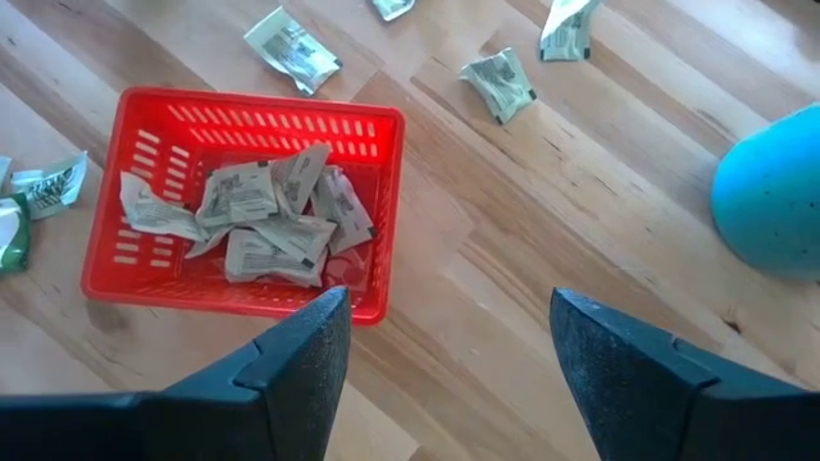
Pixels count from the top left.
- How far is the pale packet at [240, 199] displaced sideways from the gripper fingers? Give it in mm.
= left 119
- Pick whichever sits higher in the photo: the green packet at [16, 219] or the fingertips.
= the green packet at [16, 219]
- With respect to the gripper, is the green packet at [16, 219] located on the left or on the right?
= left
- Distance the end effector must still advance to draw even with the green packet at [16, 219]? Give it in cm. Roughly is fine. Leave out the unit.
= 15
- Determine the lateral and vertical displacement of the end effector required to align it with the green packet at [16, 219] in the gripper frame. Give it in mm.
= left 266, down 29
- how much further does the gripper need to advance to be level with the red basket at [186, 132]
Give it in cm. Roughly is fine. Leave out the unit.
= 16
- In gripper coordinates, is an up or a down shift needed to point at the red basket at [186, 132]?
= up
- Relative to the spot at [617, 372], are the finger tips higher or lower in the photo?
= higher
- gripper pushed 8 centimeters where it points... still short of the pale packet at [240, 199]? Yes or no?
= yes
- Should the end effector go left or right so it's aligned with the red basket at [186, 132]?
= left
